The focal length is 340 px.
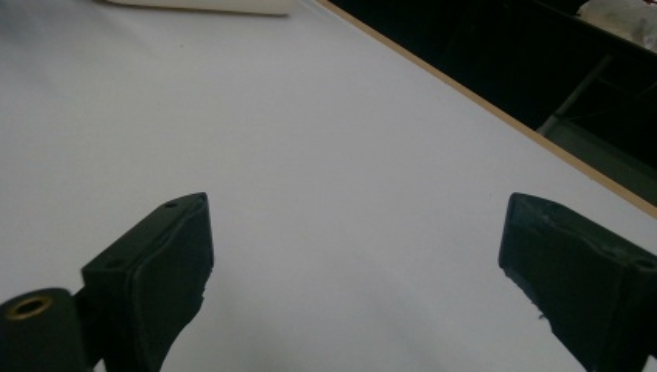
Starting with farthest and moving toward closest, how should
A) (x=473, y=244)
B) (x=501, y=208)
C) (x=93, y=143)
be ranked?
(x=501, y=208) > (x=473, y=244) > (x=93, y=143)

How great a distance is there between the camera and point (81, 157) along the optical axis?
0.179 metres

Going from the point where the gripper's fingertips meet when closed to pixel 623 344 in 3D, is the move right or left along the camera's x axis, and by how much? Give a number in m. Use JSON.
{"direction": "right", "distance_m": 0.046}

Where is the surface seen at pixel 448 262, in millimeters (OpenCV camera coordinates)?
(74, 47, 206)

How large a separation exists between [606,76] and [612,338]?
5.536 ft

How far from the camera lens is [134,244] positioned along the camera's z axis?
0.066m

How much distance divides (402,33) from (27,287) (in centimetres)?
155.2

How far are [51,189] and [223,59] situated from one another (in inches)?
7.49

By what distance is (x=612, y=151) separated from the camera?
1385 millimetres

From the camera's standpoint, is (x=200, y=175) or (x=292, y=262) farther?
(x=200, y=175)

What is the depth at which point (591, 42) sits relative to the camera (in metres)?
0.900

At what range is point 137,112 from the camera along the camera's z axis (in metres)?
0.218

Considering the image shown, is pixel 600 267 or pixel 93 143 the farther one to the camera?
pixel 93 143

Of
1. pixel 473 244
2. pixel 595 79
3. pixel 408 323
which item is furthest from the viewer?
pixel 595 79

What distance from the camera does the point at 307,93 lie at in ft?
1.007

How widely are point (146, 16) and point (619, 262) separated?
38.6cm

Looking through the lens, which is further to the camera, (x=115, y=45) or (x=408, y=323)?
(x=115, y=45)

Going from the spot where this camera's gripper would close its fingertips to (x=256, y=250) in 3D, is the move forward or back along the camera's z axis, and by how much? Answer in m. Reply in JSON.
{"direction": "forward", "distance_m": 0.059}

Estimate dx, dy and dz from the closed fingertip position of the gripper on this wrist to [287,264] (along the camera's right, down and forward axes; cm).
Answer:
(-2.9, 3.3, 5.8)

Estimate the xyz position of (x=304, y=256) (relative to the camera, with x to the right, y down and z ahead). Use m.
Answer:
(-0.012, 0.037, 0.177)

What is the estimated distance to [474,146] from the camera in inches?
13.10

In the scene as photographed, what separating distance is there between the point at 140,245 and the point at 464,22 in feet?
5.101

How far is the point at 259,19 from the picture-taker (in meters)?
0.404

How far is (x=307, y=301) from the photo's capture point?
0.159 meters

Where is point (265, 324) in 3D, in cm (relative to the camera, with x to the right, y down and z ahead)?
(-2.7, 6.0, 14.5)

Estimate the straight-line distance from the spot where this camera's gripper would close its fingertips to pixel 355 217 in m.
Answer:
0.098

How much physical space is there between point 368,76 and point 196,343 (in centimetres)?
32.4
